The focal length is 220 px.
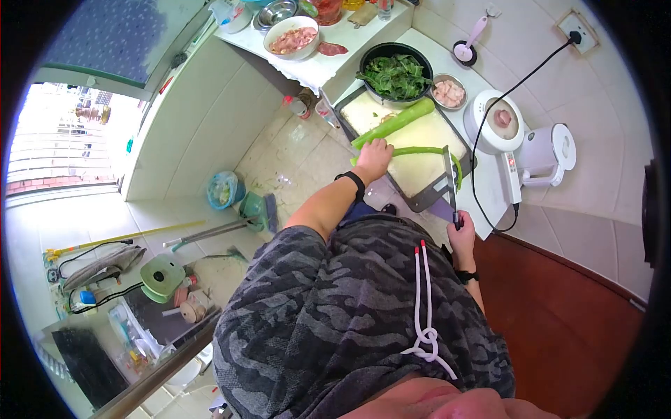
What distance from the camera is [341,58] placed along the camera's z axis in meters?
0.468

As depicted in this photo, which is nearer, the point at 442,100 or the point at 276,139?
the point at 442,100

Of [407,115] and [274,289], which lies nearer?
[274,289]

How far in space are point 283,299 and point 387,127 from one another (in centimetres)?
54.1

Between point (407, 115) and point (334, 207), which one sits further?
point (407, 115)

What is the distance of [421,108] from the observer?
0.540m

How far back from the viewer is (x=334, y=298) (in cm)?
22.4

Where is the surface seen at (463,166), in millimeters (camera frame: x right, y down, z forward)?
(408, -146, 562)

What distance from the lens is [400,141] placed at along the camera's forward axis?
0.585m

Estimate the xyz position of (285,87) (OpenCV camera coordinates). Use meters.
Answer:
(-0.299, -0.821, 1.196)

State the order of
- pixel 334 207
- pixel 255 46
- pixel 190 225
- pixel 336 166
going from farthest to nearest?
pixel 336 166, pixel 190 225, pixel 255 46, pixel 334 207

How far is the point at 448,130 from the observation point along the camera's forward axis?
1.851ft

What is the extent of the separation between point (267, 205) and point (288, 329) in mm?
1260

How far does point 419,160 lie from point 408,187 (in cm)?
9.4

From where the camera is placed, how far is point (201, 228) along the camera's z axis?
42.31 inches

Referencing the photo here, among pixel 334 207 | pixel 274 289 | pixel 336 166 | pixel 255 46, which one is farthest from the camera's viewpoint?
pixel 336 166

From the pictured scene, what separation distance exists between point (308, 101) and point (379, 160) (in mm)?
1028

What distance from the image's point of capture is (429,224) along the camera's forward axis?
1247 millimetres

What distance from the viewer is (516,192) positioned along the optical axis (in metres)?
0.464

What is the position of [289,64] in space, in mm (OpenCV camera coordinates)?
(-126, -446, 518)

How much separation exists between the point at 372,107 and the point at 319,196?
15.47 inches

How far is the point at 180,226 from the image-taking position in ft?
2.923

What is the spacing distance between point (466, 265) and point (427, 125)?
16.67 inches
